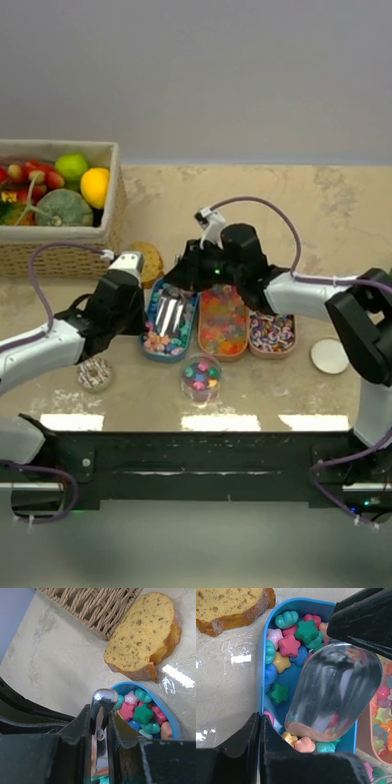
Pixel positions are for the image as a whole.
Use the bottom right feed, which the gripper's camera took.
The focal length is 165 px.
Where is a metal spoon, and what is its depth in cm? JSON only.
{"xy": [334, 693], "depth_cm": 13.5}
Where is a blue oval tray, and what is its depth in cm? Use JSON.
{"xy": [261, 668], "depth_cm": 14.9}
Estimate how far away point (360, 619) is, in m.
0.086
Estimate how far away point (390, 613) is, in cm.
7.9
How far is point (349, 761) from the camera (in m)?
0.032
